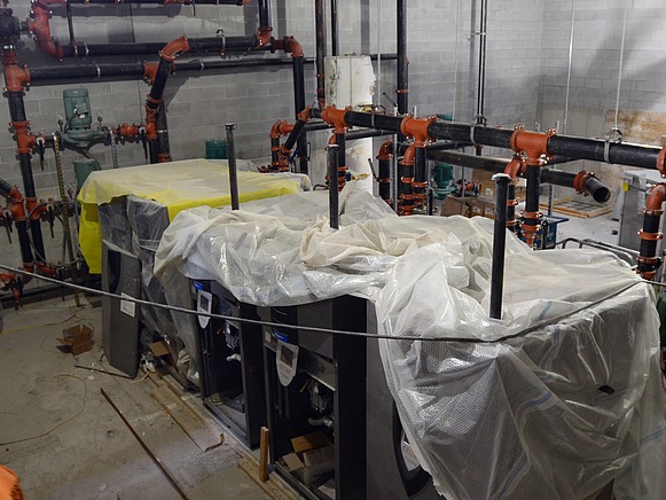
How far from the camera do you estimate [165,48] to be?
19.6ft

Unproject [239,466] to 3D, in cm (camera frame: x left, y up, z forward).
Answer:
(54, -124, 365)

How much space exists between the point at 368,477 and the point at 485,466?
0.80m

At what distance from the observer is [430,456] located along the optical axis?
2187 millimetres

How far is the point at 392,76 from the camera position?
323 inches

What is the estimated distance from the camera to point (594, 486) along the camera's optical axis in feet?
7.45

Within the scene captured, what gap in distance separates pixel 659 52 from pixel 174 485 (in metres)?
7.68

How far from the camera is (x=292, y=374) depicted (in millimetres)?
3122

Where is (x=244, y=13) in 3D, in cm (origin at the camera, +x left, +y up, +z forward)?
(96, 259, 687)

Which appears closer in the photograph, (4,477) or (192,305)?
(4,477)

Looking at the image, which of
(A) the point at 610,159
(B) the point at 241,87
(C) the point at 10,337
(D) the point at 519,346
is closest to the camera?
(D) the point at 519,346

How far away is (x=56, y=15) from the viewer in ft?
19.0

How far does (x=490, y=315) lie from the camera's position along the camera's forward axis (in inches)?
84.0

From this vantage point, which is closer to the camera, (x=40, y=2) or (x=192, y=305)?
(x=192, y=305)

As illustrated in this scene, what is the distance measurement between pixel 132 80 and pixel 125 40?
384 millimetres

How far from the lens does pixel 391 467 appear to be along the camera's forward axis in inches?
101

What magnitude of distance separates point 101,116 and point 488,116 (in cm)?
547

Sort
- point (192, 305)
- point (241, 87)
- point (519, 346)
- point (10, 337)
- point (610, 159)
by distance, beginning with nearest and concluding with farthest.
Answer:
point (519, 346)
point (610, 159)
point (192, 305)
point (10, 337)
point (241, 87)

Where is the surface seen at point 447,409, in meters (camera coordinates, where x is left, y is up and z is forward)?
(-0.38, -0.53, 2.12)

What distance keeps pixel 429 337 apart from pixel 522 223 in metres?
1.88

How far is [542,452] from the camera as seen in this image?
2.11 meters

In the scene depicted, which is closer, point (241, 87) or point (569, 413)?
point (569, 413)

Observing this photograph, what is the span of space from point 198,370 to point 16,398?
1410 mm
